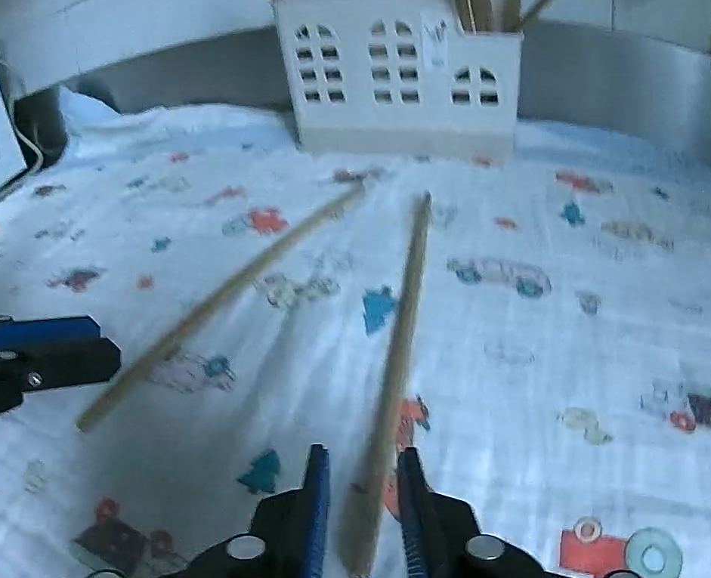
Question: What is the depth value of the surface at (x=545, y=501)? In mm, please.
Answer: ~137 millimeters

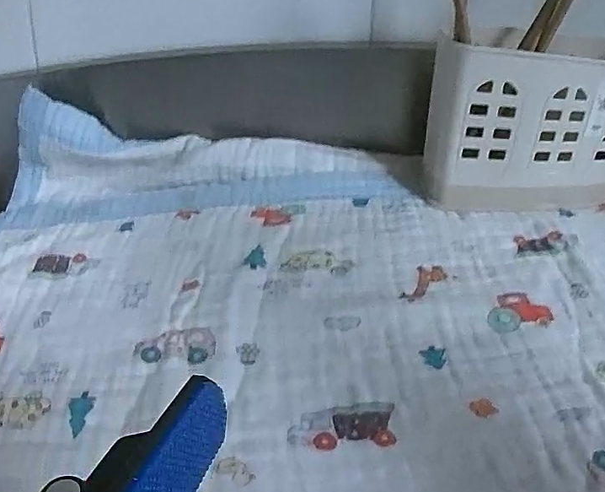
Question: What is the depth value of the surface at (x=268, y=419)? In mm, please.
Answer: ~263 millimeters

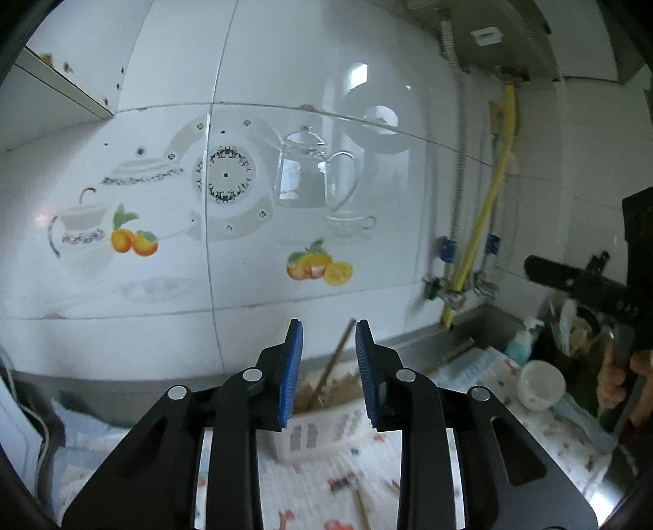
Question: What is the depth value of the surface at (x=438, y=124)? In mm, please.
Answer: ~363 millimeters

